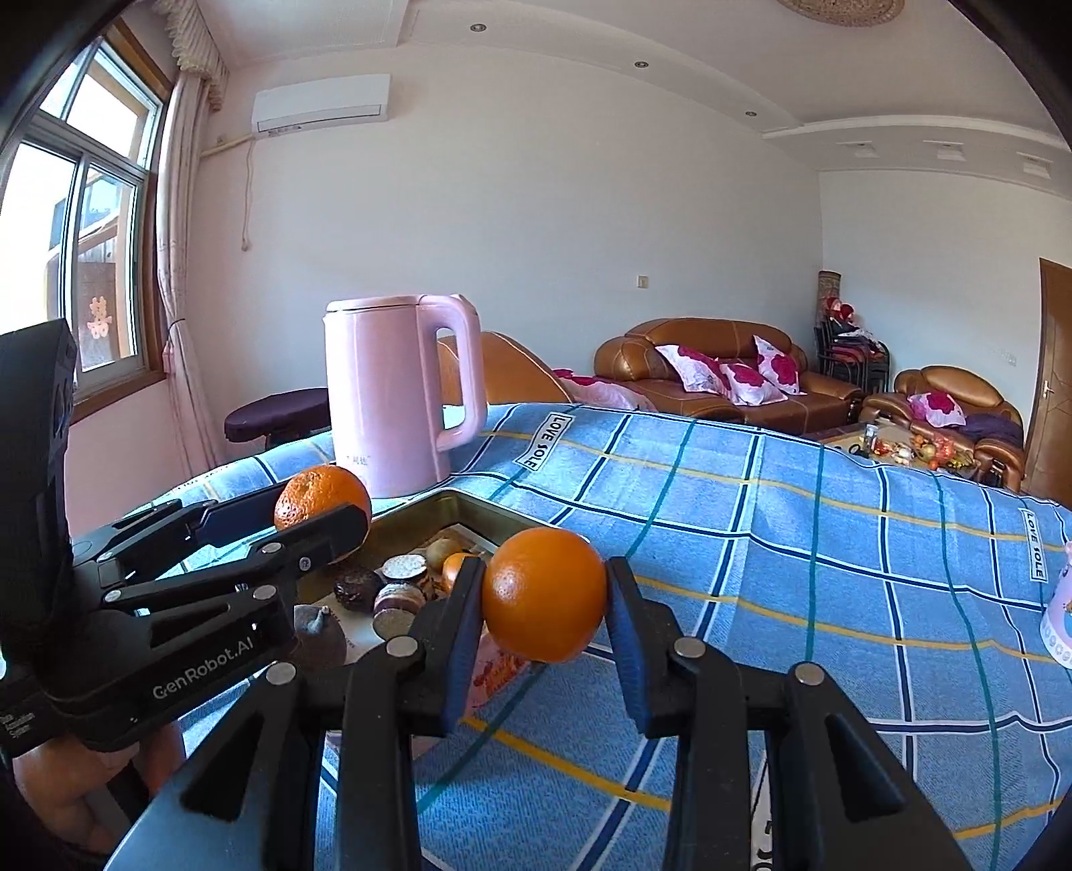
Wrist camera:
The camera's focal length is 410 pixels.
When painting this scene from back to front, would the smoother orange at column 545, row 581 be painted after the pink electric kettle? yes
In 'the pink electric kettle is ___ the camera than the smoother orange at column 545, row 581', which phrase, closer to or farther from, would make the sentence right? farther from
